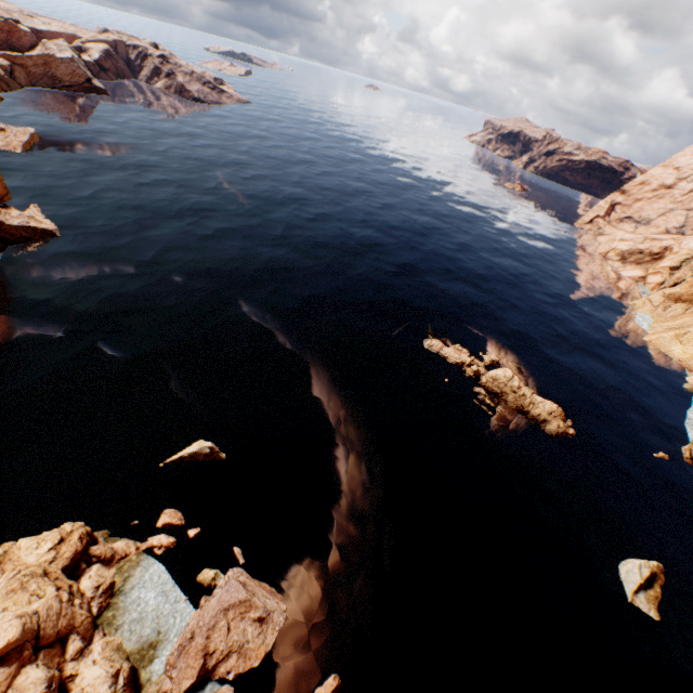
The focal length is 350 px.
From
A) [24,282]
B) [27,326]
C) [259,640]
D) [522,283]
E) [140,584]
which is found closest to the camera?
[259,640]

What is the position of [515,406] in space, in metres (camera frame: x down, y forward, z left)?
(6.29, 36.25, -17.73)

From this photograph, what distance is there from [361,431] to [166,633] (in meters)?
17.9

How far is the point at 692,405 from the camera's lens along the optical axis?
1748 inches

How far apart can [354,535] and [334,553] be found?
73.7 inches

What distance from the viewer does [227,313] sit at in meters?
38.1

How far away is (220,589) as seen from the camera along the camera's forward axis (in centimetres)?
1859

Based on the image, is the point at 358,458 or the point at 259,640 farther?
the point at 358,458

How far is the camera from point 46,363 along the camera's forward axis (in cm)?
2850

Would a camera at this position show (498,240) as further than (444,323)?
Yes

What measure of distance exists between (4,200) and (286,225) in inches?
1444

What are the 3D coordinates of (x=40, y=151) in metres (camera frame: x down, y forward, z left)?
(-33.31, 59.06, 52.14)

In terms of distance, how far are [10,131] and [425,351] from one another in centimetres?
7815

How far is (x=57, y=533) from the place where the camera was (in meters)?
18.7

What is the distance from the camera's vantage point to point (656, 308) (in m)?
61.6

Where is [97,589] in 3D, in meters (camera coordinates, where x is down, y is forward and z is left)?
(12.52, 17.84, 12.80)

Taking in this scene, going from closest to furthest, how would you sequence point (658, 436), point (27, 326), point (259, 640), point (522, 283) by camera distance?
point (259, 640) → point (27, 326) → point (658, 436) → point (522, 283)

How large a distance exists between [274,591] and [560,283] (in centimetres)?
6893

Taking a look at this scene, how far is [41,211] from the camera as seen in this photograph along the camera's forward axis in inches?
1777

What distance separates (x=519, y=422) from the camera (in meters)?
35.3

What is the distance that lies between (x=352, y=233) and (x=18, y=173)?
5105 centimetres

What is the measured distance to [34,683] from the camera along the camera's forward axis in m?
12.7

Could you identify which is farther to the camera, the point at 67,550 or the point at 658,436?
the point at 658,436
